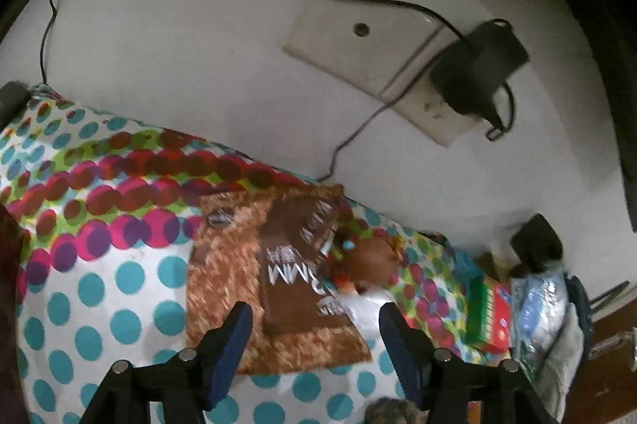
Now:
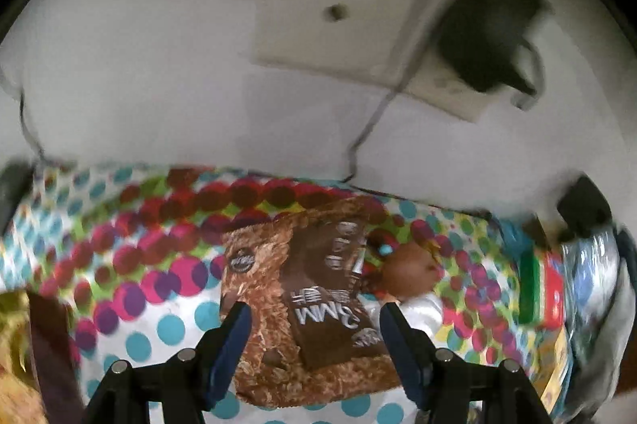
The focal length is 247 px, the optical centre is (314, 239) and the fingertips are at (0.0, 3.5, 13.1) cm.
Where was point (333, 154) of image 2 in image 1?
[317, 151]
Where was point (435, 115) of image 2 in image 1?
[415, 134]
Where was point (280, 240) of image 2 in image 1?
[259, 207]
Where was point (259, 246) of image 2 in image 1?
[239, 207]
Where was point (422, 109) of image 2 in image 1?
[405, 127]
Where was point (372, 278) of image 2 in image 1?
[335, 264]
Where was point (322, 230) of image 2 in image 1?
[301, 204]
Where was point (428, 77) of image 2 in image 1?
[419, 99]
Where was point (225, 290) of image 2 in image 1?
[198, 242]
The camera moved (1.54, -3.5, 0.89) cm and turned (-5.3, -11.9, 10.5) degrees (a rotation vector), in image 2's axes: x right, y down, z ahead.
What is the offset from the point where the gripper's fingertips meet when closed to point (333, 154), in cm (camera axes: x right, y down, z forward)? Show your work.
In image 1: (317, 151)
Lens distortion: small
With the camera's turn undone = (317, 151) rotated by (5.3, 11.9, -10.5) degrees = (351, 119)
Parallax in y = 119 - 154 = -35 px
Pixels from centre = 119 - 239 = -120 px
Depth = (focal length × move down - pixels from centre × move ahead) / parallax = (247 × (-3.5) - (-120) × 0.89) / (-35) = (-864.5 - (-106.8)) / (-35) = -757.7 / (-35) = 21.6 cm
Right of the camera ≈ 1.7 cm
Down from the camera ≈ -7.7 cm
From the fingertips = (right, down, depth) - fingertips = (1.7, -7.7, 21.6) - (0.0, 3.5, 13.1) = (1.7, -11.2, 8.5) cm
Would closing now pinch that exact spot? no
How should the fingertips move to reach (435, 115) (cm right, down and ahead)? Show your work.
In image 1: (415, 134)
Lens distortion: large, but it has little effect on this depth
With the camera's turn undone = (415, 134) rotated by (5.3, 11.9, -10.5) degrees = (461, 67)
Parallax in y = 67 - 115 = -48 px
Pixels from centre = 67 - 239 = -172 px
Depth = (focal length × move down - pixels from centre × move ahead) / parallax = (247 × (-3.5) - (-172) × 0.89) / (-48) = (-864.5 - (-153.08)) / (-48) = -711.42 / (-48) = 14.8 cm
Right of the camera ≈ 8.8 cm
Down from the camera ≈ -9.1 cm
From the fingertips = (right, down, depth) - fingertips = (8.8, -9.1, 14.8) - (0.0, 3.5, 13.1) = (8.8, -12.6, 1.7) cm
Would closing now pinch that exact spot? no
